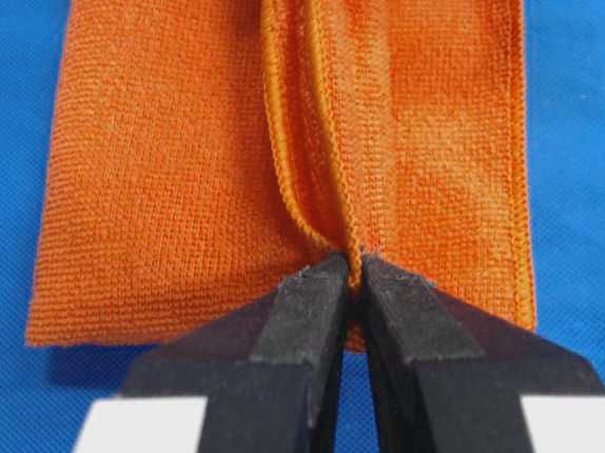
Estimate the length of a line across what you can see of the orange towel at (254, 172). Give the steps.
Real size ≈ 13.2 cm
Edges: (50, 172), (525, 172)
Size in pixels = 525 − 50 = 475 px
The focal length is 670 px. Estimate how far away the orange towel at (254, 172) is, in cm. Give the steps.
Depth = focal length × real size / size in pixels = 670 × 13.2 / 475 = 18.6 cm
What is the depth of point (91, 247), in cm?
18.1
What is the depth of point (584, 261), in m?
0.194
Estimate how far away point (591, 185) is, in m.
0.199
